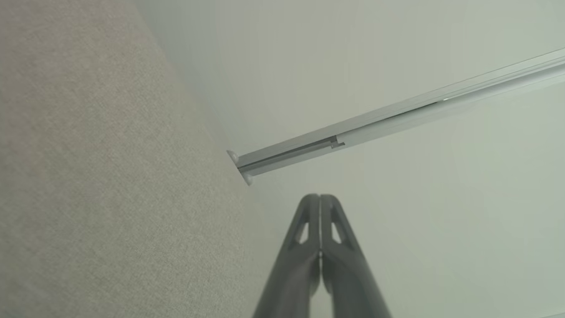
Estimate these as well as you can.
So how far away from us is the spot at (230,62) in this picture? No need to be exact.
67 cm
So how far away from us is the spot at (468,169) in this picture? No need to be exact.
74 cm
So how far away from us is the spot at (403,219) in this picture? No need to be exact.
84 cm
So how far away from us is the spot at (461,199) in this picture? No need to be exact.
79 cm
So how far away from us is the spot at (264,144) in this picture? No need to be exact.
76 cm
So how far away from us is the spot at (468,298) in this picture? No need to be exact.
98 cm
